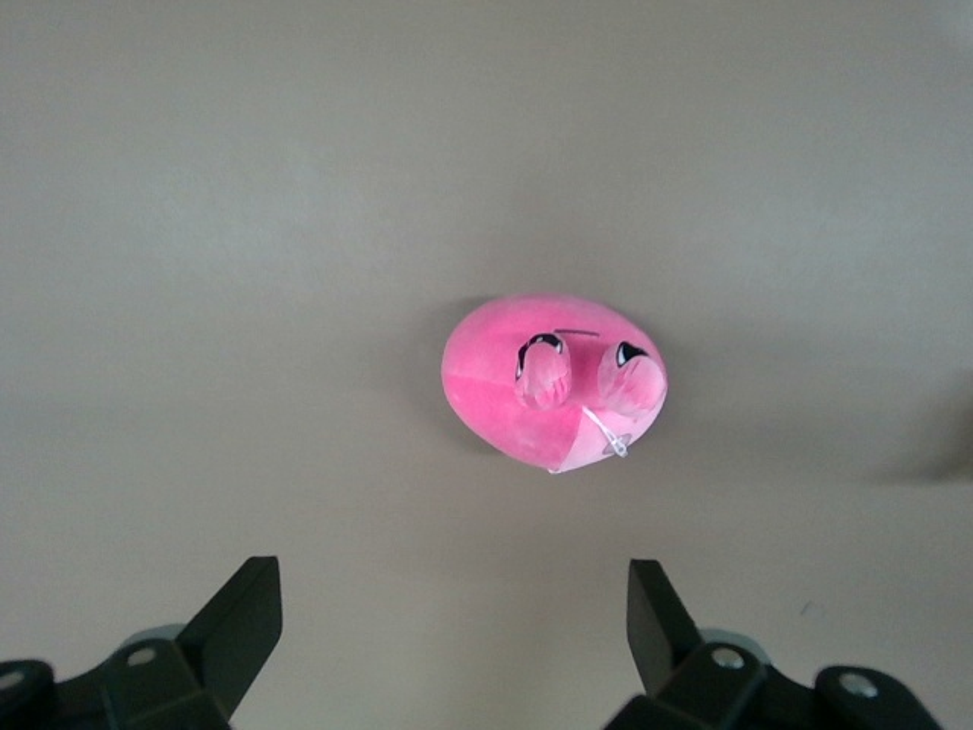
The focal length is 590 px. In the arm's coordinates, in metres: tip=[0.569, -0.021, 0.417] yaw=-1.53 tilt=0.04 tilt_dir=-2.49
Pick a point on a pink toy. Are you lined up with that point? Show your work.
Pink toy: pixel (552, 376)
Going straight down, the gripper lands at: (469, 399)
Error right in the image: about 0.060 m
Error up in the image: about 0.028 m
Image right, in the arm's axes = (cos(yaw), sin(yaw)) = (cos(-1.53), sin(-1.53)) = (0.041, -0.999)
Image up, in the arm's axes = (-sin(yaw), cos(yaw)) = (0.999, 0.041)
Move = error right * image right + error up * image up = 0.060 * (0.041, -0.999) + 0.028 * (0.999, 0.041) = (0.030, -0.059) m
New position = tip + move = (0.569, -0.021) + (0.030, -0.059) = (0.599, -0.080) m
Length of the move = sqrt(0.030^2 + (-0.059)^2) = 0.066 m
Lined up (within 0.02 m)? 0.066 >= 0.02, so no
